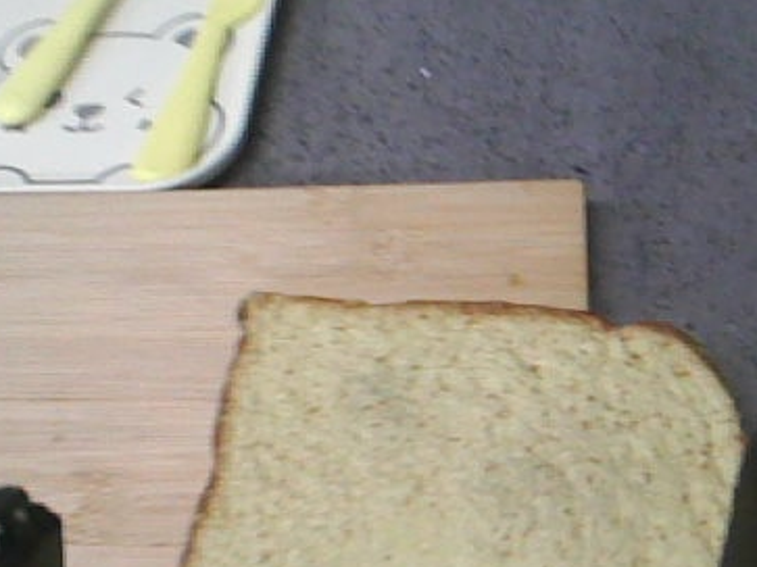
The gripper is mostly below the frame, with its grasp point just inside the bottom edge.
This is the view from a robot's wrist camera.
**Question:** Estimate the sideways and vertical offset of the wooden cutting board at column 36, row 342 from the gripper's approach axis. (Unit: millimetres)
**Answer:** left 112 millimetres / down 68 millimetres

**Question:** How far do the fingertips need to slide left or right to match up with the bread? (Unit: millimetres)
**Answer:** right 21 millimetres

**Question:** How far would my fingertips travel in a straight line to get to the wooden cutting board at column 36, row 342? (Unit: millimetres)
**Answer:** approximately 244 millimetres

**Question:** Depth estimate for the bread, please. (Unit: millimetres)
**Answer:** approximately 266 millimetres

